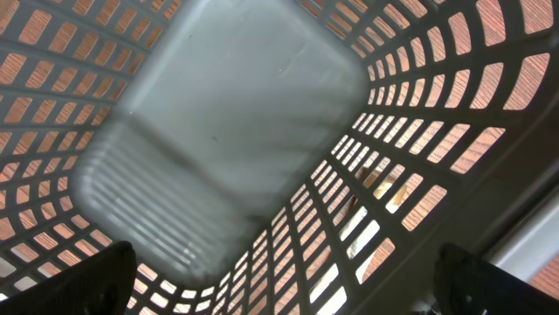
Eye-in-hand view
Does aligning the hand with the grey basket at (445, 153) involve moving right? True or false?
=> true
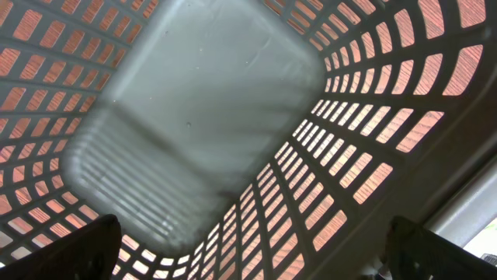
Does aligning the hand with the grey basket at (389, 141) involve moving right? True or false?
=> true
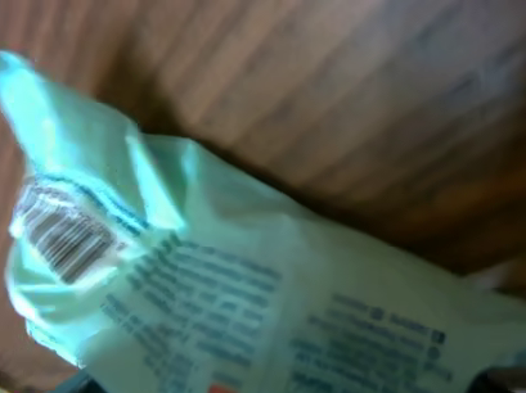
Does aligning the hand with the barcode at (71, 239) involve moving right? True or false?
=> false
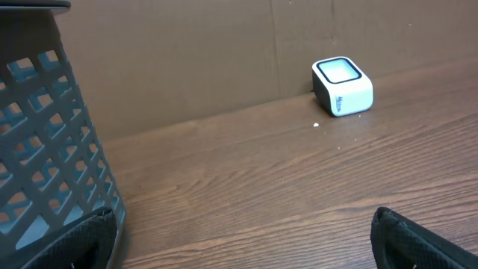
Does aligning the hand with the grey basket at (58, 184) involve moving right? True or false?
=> false
